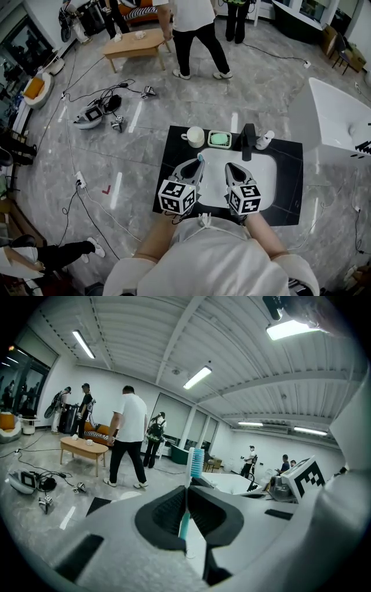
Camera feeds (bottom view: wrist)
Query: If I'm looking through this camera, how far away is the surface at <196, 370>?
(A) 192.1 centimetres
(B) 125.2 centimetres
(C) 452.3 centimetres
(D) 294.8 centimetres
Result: (A)
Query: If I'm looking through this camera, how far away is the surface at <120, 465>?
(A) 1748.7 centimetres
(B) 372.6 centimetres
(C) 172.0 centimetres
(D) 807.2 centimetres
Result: (C)
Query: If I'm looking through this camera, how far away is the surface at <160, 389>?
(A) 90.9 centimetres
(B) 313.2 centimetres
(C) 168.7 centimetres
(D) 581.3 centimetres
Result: (B)
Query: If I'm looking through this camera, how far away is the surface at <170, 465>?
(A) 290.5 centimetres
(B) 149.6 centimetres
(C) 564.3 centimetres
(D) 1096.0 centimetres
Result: (A)
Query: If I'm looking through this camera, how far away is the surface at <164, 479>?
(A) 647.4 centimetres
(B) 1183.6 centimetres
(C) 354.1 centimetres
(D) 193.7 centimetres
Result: (D)
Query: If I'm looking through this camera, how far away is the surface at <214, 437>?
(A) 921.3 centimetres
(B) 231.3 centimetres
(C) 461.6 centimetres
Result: (C)
